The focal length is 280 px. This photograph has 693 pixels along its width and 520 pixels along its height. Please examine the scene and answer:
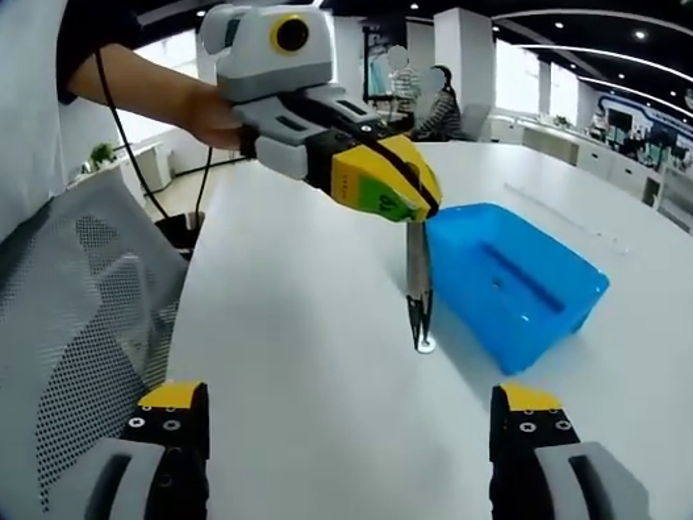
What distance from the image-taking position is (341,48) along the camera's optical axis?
358.4 centimetres

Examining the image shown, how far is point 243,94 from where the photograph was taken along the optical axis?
14.3 cm

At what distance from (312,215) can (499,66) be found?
565.3 centimetres

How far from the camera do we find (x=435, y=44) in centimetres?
344.2

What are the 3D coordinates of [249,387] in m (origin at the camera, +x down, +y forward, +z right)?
(0.087, 0.168, -0.067)

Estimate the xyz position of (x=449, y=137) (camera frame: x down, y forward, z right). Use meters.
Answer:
(-1.001, 2.002, 0.830)

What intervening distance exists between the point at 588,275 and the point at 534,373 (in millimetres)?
100

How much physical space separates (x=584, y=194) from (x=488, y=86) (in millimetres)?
4332

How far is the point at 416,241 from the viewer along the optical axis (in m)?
0.140

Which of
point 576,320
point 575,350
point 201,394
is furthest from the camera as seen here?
point 575,350

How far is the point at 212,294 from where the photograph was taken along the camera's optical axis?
0.254 metres

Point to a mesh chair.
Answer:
(50,324)

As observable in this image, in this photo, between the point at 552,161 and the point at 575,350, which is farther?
the point at 552,161

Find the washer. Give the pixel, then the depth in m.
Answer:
[424,344], 0.194 m

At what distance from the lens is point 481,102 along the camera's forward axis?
357.1cm

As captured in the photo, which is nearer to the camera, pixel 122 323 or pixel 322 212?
pixel 122 323

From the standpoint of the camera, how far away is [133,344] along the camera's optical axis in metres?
0.194

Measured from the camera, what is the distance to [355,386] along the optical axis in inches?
6.63

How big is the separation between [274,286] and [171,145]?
489.2 centimetres
